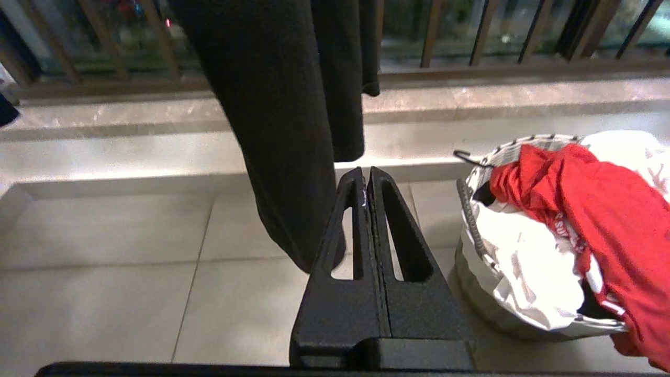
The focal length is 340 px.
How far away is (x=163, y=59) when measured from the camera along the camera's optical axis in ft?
2.906

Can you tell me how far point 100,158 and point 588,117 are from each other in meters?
1.425

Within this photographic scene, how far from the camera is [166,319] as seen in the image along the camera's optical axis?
83.7 cm

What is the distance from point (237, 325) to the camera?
82.2 centimetres

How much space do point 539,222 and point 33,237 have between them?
1.319 meters

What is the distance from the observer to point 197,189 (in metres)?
1.091

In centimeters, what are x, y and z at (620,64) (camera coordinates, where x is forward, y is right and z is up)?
(89.9, 74.5, 33.7)

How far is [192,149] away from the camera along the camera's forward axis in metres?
1.001

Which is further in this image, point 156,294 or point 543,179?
point 156,294

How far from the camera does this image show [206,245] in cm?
98.1

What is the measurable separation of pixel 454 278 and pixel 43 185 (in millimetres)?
1259

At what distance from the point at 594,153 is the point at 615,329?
32.4cm

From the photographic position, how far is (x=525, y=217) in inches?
22.56

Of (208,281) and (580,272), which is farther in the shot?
(208,281)

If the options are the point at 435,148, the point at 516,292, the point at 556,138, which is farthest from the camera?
the point at 435,148

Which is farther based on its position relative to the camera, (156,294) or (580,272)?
(156,294)

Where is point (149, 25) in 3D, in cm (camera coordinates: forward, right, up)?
(85.5, -48.0, 42.0)

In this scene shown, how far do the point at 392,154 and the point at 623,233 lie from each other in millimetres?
633

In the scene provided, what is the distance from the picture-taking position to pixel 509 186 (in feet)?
1.946

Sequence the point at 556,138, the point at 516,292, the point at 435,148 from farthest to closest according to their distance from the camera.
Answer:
the point at 435,148 → the point at 556,138 → the point at 516,292

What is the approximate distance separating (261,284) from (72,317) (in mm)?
475

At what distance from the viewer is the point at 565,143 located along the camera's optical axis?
68.1 cm

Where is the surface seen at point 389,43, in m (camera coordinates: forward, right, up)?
(0.908, 0.135, 0.395)
